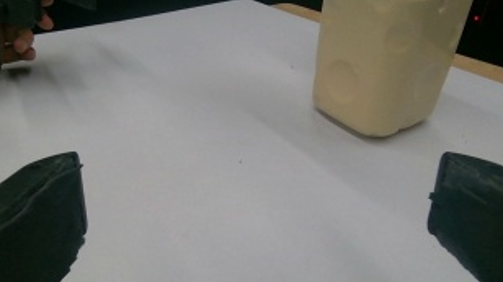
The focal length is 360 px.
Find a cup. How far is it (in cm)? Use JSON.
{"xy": [389, 31], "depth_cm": 22.8}
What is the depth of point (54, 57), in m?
0.438
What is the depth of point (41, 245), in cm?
6.9
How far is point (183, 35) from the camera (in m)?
0.499
